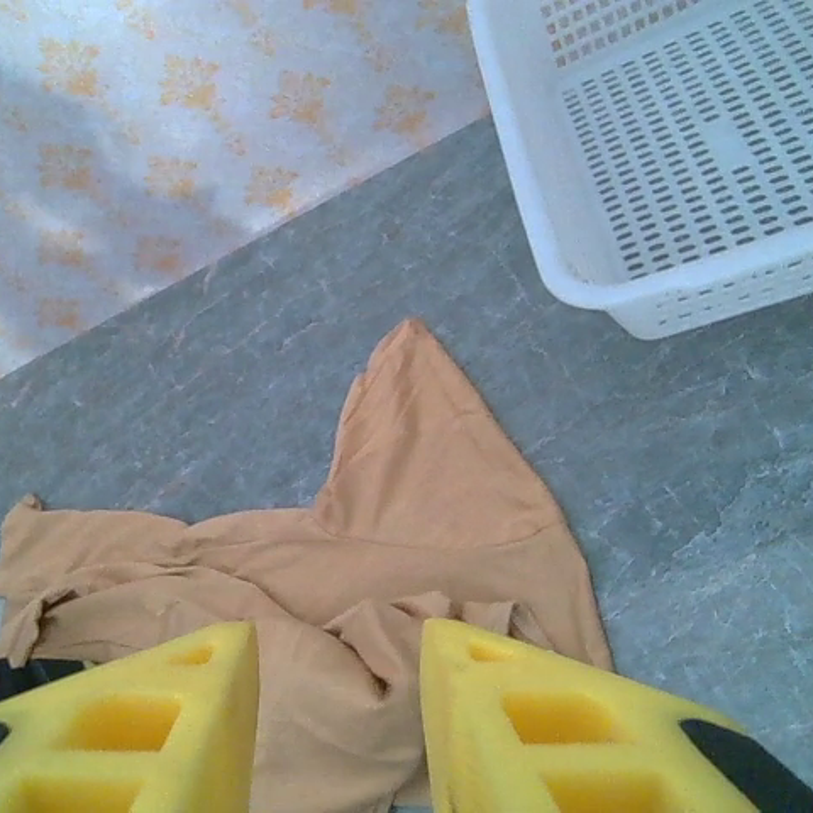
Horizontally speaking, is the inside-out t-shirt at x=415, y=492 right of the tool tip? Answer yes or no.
Yes.
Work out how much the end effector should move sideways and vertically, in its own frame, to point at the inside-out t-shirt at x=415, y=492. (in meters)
Right: 0.053 meters, then down: 0.179 meters.
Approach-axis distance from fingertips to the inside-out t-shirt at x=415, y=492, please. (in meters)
0.308 meters.
